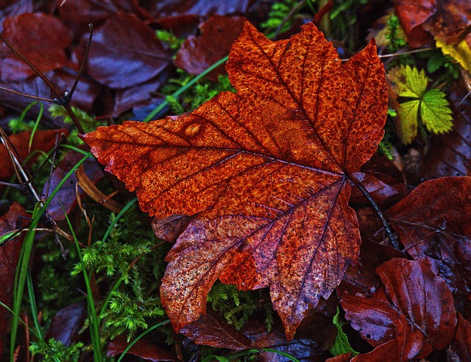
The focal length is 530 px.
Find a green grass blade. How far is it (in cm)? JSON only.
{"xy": [27, 254], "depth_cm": 18.1}
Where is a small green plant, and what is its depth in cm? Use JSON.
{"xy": [419, 104], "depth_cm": 20.4}
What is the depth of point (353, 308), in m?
0.18
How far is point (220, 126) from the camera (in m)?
0.17
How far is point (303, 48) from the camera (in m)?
0.17
